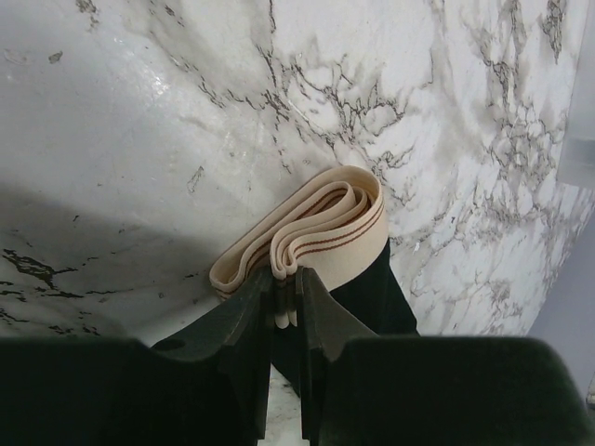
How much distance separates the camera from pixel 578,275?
71.1cm
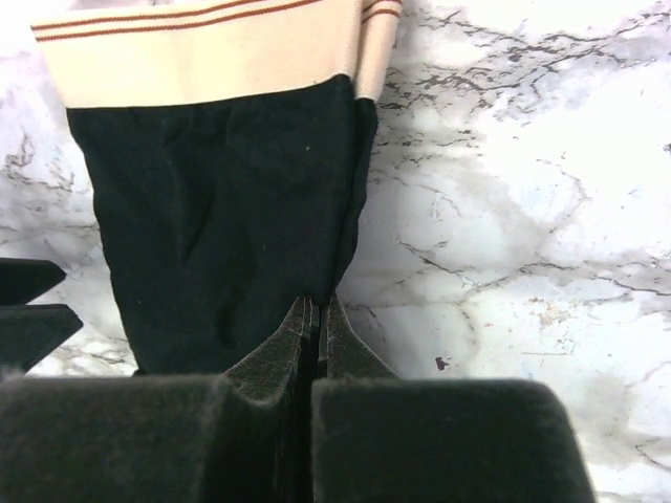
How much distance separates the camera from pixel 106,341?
27.3cm
